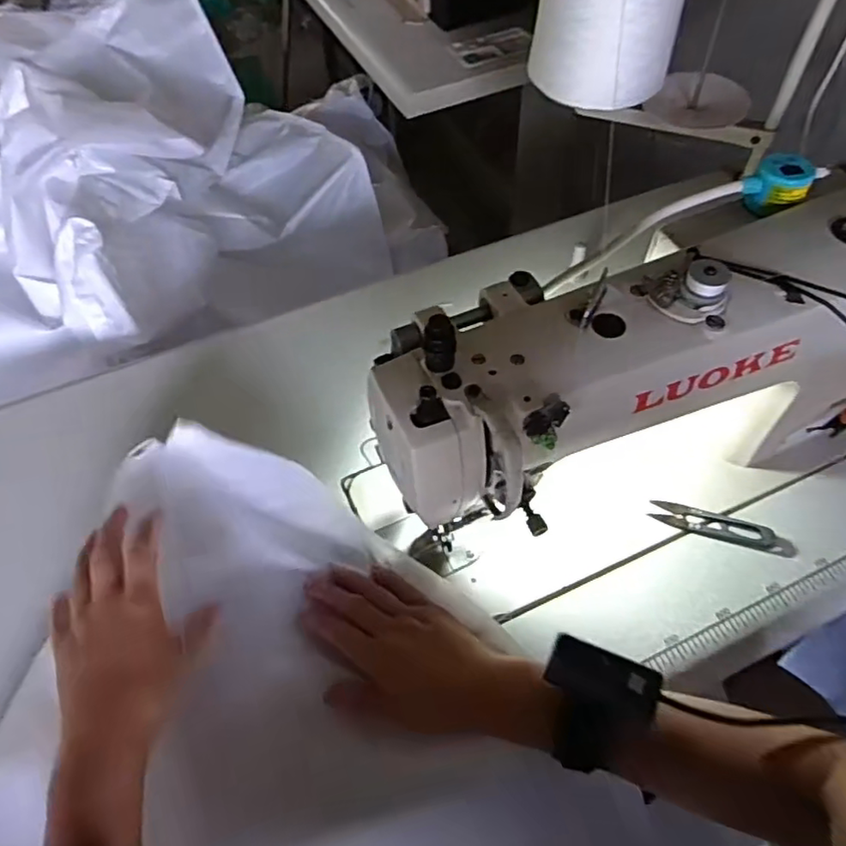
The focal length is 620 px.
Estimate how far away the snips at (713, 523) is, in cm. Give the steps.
Edges: (648, 513), (775, 546)
Physical size ≈ 11.6 cm
Size in pixels = √((775 - 648)² + (546 - 513)²) = 131 px
Depth = focal length × physical size / size in pixels = 620 × 11.6 / 131 = 54.9 cm
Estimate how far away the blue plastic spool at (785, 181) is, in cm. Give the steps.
Edges: (743, 180), (816, 180)
Physical size ≈ 5.5 cm
Size in pixels = 816 - 743 = 73 px
Depth = focal length × physical size / size in pixels = 620 × 5.5 / 73 = 46.7 cm
